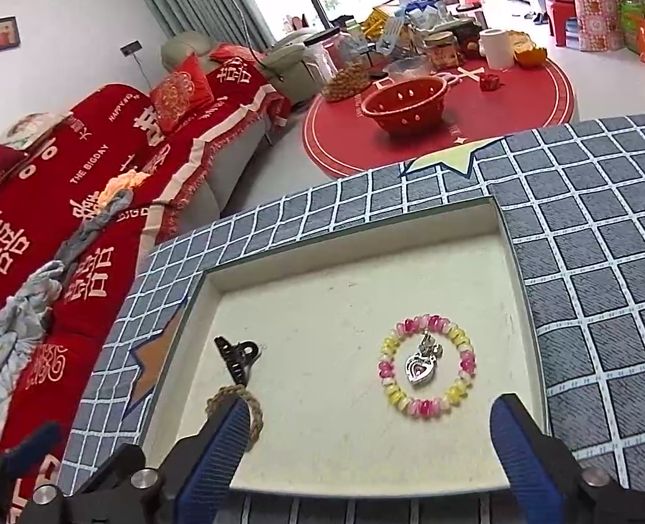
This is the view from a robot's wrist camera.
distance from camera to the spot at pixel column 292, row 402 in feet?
About 0.9 feet
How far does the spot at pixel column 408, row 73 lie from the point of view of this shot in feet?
About 3.0 feet
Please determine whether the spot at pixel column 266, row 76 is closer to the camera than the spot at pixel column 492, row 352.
No
